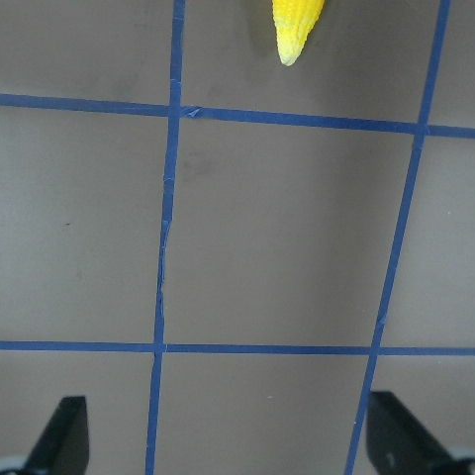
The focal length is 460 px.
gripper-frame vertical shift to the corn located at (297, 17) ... up by 21.2 cm
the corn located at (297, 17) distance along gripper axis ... 22.8 cm
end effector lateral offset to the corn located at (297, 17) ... right by 7.1 cm
